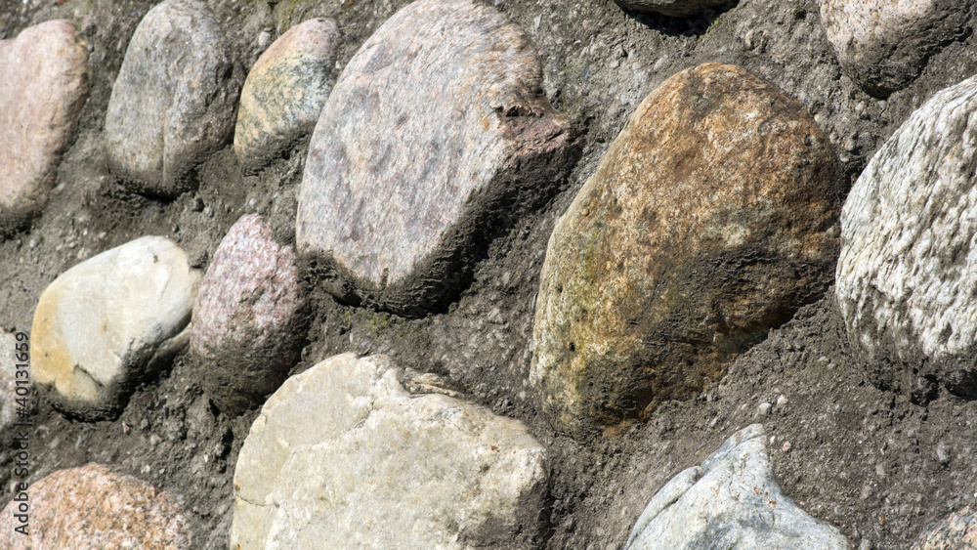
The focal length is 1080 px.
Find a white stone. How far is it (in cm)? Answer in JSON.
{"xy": [109, 322], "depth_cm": 78.8}
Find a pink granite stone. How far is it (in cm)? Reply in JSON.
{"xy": [247, 314], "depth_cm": 71.3}
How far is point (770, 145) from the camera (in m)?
0.51
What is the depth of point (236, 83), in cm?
79.9
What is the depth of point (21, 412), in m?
0.85
